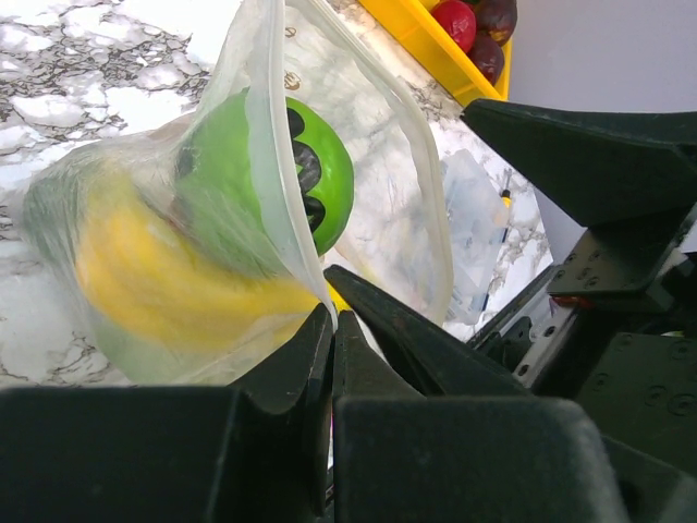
**Question:** How far away from the viewer does the point at <400, 48> sit (m)?
**Answer:** Looks like 0.570 meters.

**Question:** Does the point at <634, 170> appear closer to the camera than the point at <24, 239> in this picture?
**Answer:** yes

**Question:** Where along the depth axis is the point at <422, 330>, counting from the camera (m)?
**Answer:** Looks like 0.132 meters.

**Question:** Checking: how far is the point at <505, 365> from my camera right now (m)?
**Answer:** About 0.637 meters from the camera.

**Question:** Which is the closer of the two, the point at <675, 165> or the point at <560, 245>?
**Answer:** Going with the point at <675, 165>.

